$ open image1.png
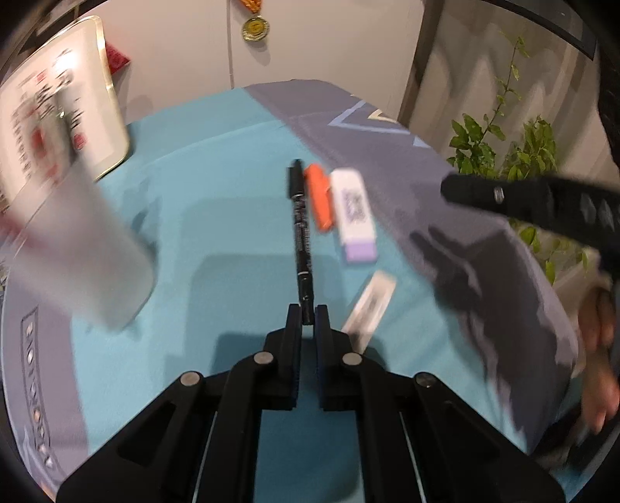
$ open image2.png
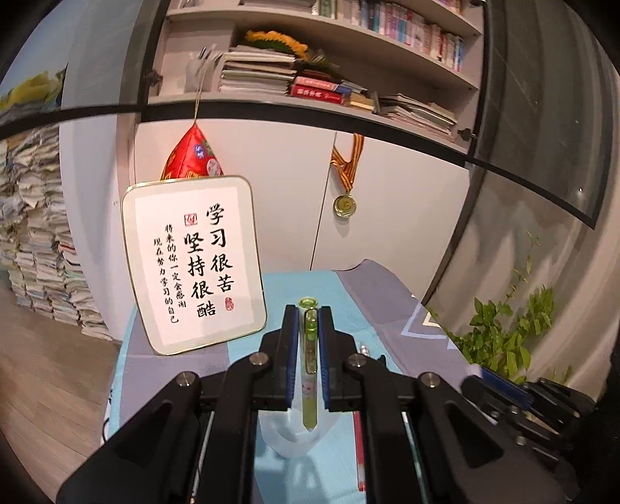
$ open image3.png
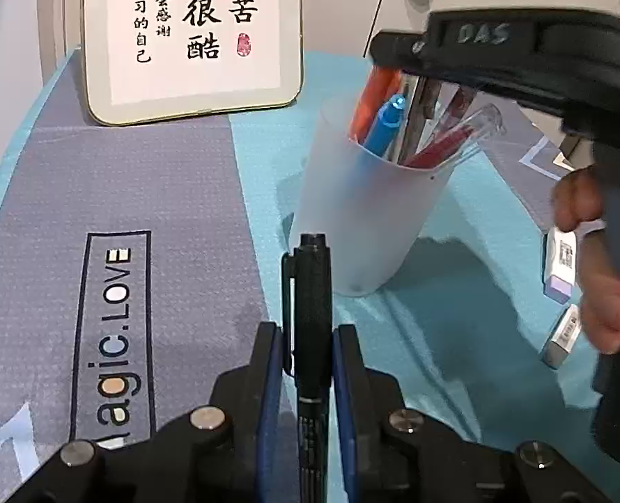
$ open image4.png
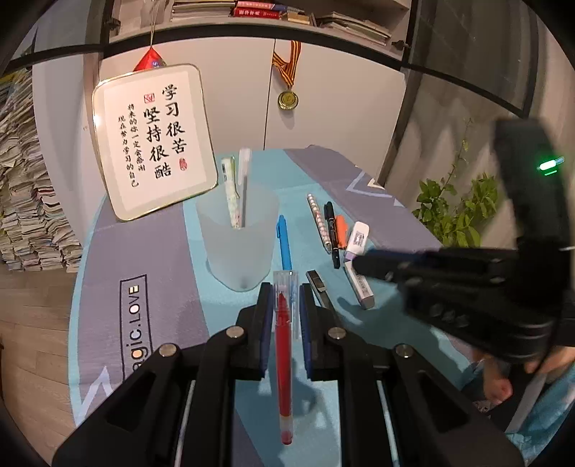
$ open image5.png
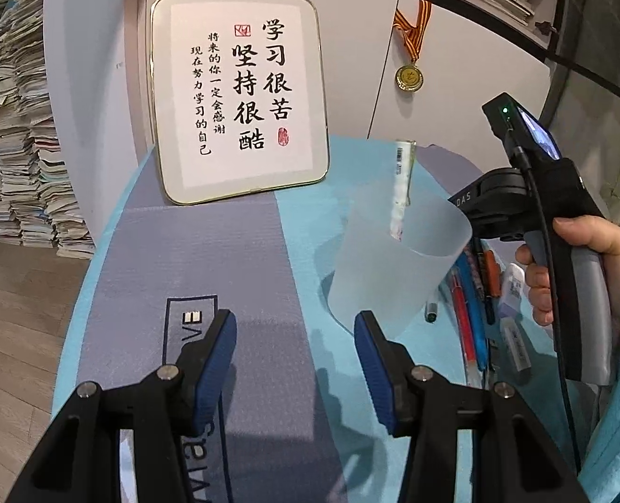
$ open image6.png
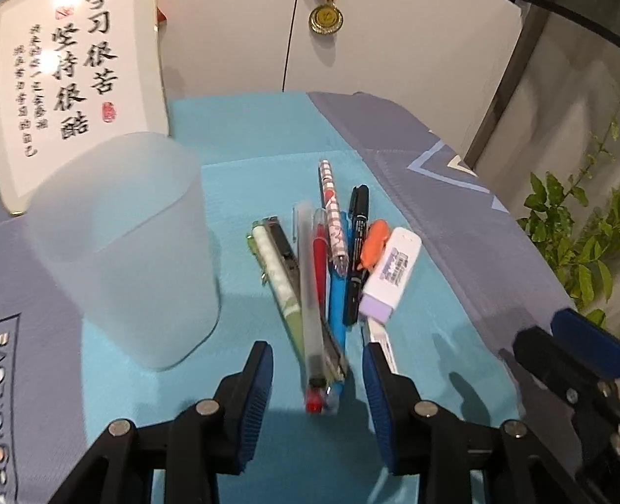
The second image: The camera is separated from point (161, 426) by 4 cm.
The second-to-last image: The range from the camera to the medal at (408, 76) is 52 cm.
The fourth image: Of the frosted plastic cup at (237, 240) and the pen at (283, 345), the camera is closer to the pen.
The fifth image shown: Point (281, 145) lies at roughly 30 cm from the camera.
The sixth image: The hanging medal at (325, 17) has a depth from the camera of 43 cm.
